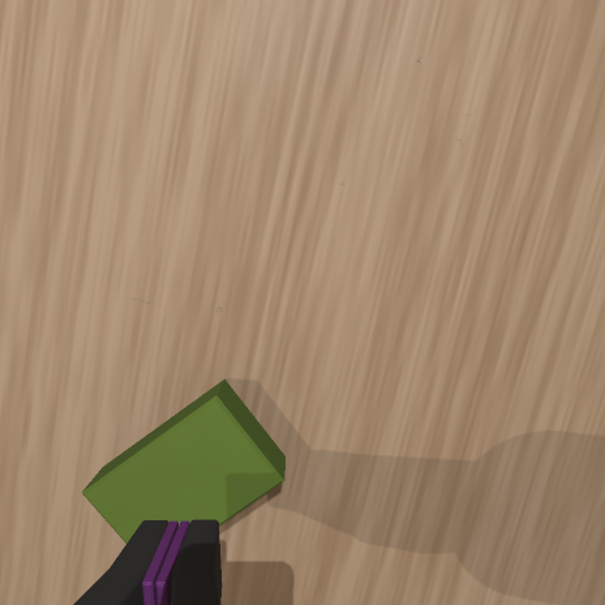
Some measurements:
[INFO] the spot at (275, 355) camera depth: 18.2cm
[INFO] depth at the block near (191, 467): 16.5cm
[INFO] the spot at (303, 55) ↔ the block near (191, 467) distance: 14.0cm
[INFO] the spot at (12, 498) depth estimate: 18.8cm
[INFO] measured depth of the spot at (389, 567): 19.4cm
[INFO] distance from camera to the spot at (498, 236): 17.8cm
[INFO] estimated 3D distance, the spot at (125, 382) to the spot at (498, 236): 14.2cm
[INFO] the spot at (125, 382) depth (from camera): 18.3cm
